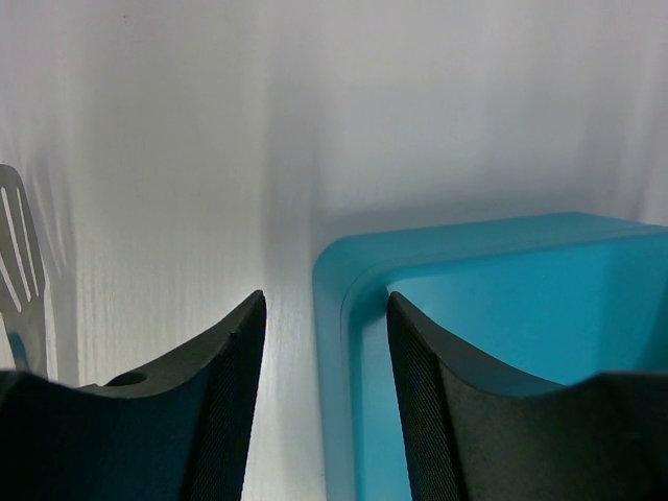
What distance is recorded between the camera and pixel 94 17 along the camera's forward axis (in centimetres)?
16.3

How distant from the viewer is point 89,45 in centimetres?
16.4

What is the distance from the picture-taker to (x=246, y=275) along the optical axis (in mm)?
202

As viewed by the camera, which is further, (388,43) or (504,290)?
(388,43)

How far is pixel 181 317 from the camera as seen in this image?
198 mm

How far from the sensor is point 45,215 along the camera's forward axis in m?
0.17

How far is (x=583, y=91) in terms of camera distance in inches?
9.04

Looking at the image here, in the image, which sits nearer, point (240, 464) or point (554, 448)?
point (554, 448)

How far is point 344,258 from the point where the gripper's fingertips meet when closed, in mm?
38

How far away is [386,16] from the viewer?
19.2 centimetres

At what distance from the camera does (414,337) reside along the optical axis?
10.2 centimetres

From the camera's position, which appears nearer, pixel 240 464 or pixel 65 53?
pixel 240 464

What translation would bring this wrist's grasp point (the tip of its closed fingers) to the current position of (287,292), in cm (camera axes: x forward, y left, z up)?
(6.0, 2.1, -0.2)

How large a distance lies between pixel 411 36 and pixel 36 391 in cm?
21.0

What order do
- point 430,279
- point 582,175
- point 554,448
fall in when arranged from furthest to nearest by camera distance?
point 582,175, point 430,279, point 554,448

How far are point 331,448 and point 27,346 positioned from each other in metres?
0.15

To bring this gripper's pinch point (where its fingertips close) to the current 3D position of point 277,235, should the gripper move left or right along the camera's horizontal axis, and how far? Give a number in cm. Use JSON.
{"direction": "left", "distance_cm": 2.5}

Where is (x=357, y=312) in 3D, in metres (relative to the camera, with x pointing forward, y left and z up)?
(0.153, -0.008, -0.022)

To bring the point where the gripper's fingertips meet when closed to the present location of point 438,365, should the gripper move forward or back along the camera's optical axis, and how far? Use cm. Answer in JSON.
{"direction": "back", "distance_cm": 6.6}

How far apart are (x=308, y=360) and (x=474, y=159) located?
141 millimetres

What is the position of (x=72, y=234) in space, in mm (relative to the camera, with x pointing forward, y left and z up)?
(177, 115, 8)

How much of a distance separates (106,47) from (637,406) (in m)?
0.20

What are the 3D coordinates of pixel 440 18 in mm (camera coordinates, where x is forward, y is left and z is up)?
(200, -52, 115)

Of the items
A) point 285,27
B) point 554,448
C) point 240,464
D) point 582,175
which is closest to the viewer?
point 554,448

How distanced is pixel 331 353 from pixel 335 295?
1.34 inches

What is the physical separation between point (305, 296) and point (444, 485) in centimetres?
14.0

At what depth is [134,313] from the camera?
0.628 feet
